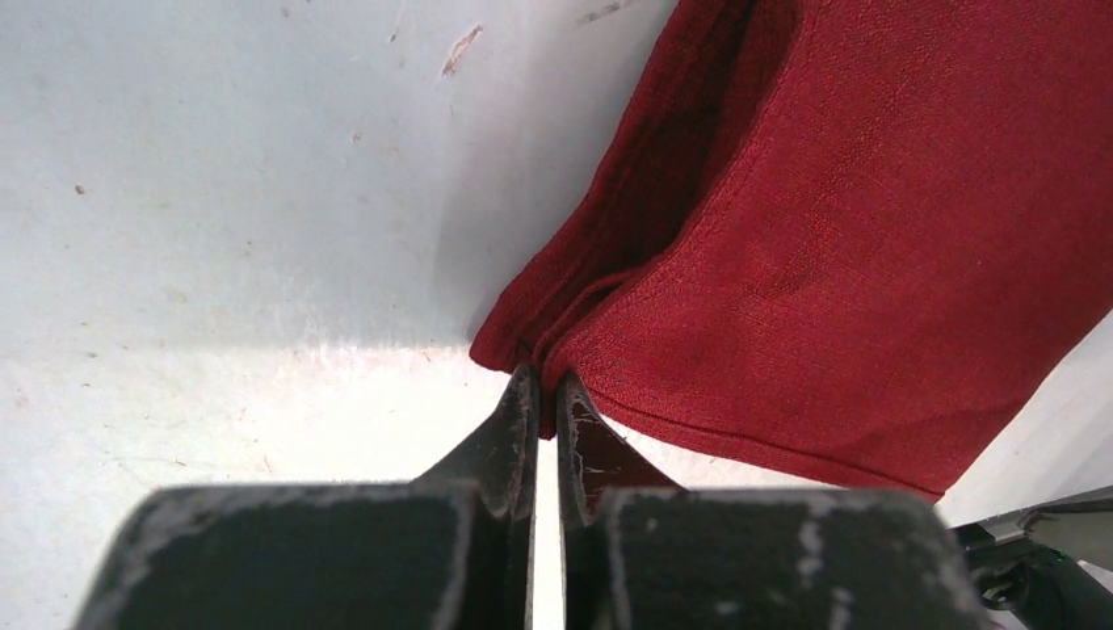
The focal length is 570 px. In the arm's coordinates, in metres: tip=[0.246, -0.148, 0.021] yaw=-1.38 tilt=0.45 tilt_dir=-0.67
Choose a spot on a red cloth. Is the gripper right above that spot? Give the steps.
Red cloth: pixel (813, 289)
Going straight down, the gripper lands at: (541, 363)
Error right in the image ≈ 0.085 m
Error up in the image ≈ 0.009 m
Image right, in the arm's axes = (cos(yaw), sin(yaw)) = (cos(-1.38), sin(-1.38)) = (0.190, -0.982)
Image up, in the arm's axes = (-sin(yaw), cos(yaw)) = (0.982, 0.190)
Move = error right · image right + error up · image up = 0.085 · (0.190, -0.982) + 0.009 · (0.982, 0.190) = (0.025, -0.082) m
Target = tip + move = (0.246, -0.148) + (0.025, -0.082) = (0.271, -0.230) m
Distance to move = √(0.025² + (-0.082)²) = 0.086 m
Lined up (within 0.02 m)? 0.086 ≥ 0.02, so no
